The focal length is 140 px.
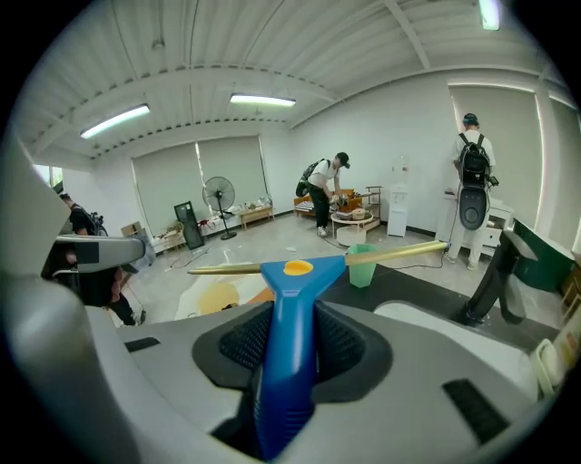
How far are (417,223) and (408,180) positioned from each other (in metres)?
0.847

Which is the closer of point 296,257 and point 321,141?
point 296,257

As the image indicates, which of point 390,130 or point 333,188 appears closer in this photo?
point 390,130

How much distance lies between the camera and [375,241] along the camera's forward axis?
2.092 m

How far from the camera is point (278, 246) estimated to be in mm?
2448

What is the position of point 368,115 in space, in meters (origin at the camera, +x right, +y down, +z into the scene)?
(1.494, -2.420, 2.068)

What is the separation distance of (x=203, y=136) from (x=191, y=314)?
4.099 metres

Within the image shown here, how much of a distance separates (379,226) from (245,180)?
3.774 m

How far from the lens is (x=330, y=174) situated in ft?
6.791

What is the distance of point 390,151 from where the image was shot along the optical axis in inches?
80.79

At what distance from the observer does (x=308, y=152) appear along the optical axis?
148.26 inches

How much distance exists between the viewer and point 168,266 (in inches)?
86.46

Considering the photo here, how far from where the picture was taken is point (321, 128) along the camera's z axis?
10.064 ft

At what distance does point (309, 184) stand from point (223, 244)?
2240 mm

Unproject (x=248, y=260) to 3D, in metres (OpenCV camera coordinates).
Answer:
(-0.745, 0.423, 2.136)

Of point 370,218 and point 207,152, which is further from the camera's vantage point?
point 207,152

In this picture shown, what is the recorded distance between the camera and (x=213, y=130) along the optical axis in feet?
9.401
